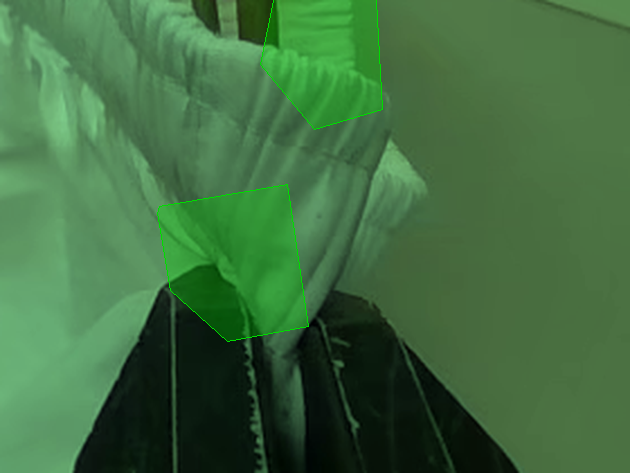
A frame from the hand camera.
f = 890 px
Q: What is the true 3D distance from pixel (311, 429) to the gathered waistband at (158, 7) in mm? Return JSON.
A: {"estimate_mm": 38}
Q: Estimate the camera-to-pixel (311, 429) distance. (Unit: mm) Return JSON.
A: {"estimate_mm": 69}
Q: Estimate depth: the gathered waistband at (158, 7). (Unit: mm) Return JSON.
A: {"estimate_mm": 78}
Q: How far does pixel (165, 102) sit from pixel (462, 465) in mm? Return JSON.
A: {"estimate_mm": 38}
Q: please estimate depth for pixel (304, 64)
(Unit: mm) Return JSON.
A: {"estimate_mm": 70}
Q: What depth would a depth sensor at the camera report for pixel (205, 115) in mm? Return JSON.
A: {"estimate_mm": 74}
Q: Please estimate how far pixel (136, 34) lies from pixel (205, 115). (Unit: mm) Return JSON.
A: {"estimate_mm": 12}
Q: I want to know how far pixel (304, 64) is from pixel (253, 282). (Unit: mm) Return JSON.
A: {"estimate_mm": 19}
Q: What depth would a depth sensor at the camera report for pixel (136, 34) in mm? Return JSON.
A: {"estimate_mm": 80}
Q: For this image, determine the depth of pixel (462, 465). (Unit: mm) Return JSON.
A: {"estimate_mm": 66}
